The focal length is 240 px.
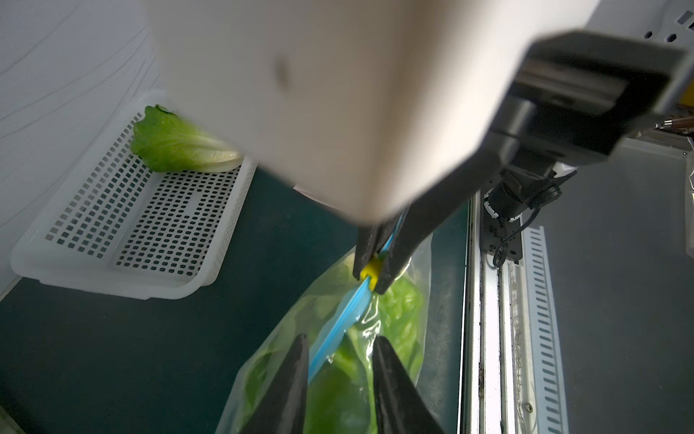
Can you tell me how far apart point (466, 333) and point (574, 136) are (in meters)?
0.393

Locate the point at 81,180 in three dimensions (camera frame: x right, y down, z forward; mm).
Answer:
(-410, -42, 380)

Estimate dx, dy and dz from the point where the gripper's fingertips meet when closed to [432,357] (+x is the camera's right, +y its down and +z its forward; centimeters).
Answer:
(13.5, 15.9, 27.3)

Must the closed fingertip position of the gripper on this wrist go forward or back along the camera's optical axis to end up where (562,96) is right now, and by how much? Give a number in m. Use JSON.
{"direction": "back", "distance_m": 0.027}

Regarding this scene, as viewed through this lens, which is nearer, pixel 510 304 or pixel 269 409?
pixel 269 409

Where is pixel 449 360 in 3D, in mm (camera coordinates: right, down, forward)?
(161, 214, 367)

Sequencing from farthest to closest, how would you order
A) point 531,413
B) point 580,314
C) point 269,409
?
1. point 580,314
2. point 531,413
3. point 269,409

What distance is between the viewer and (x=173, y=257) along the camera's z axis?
16.53 inches

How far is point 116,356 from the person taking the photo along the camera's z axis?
14.03 inches

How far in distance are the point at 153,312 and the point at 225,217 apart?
0.195 metres

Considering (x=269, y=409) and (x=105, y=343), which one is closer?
(x=269, y=409)

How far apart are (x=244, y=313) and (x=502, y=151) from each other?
1.356 feet

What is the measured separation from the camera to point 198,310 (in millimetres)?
388

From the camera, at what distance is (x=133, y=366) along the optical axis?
351 mm

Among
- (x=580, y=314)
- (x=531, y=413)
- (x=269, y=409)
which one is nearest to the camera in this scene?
(x=269, y=409)

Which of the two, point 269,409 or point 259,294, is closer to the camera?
point 269,409

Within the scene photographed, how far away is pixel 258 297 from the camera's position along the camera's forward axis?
0.399 metres

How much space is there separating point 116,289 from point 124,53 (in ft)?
1.507

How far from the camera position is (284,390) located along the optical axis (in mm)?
67

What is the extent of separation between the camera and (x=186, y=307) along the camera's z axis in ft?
1.279

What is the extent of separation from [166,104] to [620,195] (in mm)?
950

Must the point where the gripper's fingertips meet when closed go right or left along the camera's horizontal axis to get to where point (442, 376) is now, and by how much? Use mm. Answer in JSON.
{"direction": "right", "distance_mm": 146}

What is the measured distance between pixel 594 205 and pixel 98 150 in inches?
36.45

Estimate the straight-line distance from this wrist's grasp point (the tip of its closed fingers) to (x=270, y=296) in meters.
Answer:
0.338

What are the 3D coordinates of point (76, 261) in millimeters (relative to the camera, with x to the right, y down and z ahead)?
(-406, 75, 370)

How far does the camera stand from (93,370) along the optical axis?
0.348 metres

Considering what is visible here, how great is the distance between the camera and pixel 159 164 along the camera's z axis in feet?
1.426
